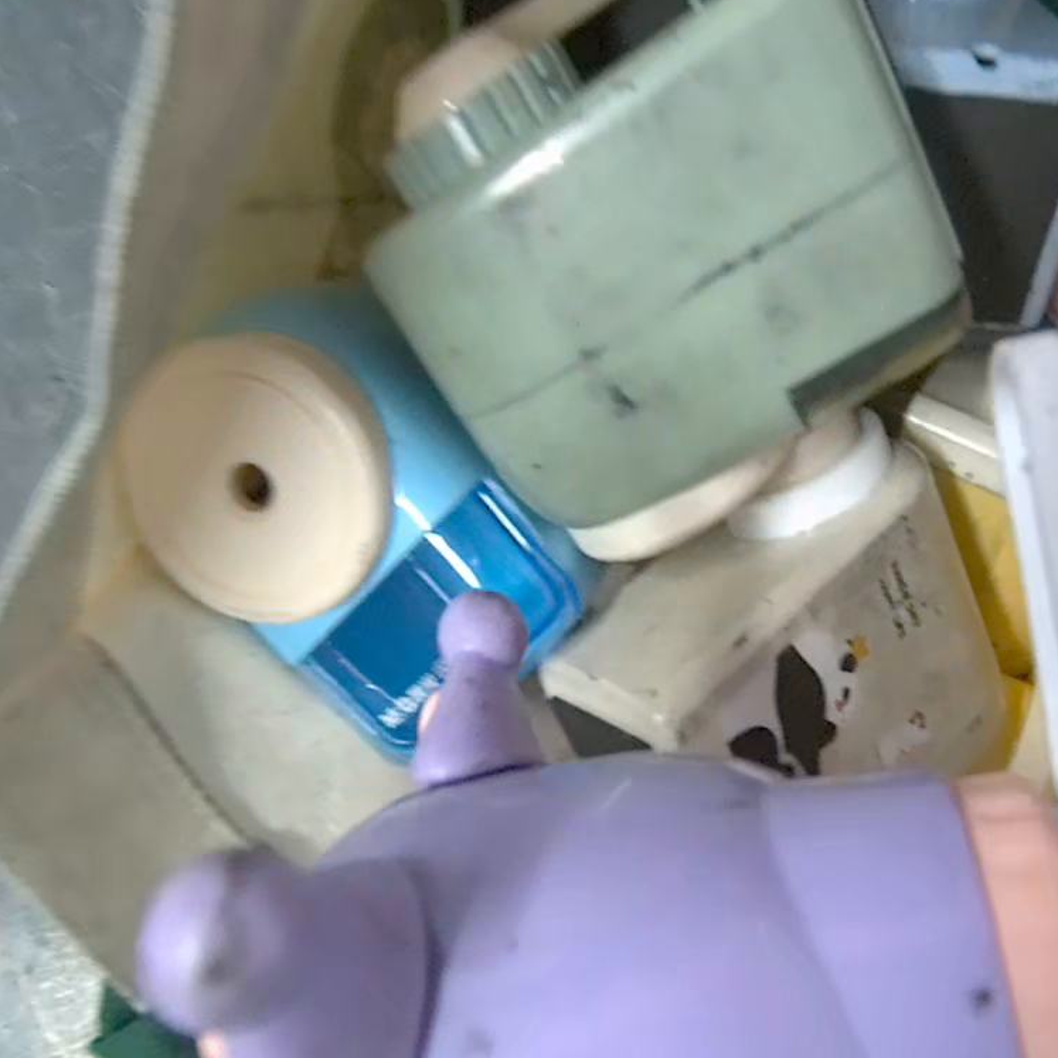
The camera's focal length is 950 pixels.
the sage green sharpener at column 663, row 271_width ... 7.8 cm
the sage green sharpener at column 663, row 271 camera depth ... 13.8 cm
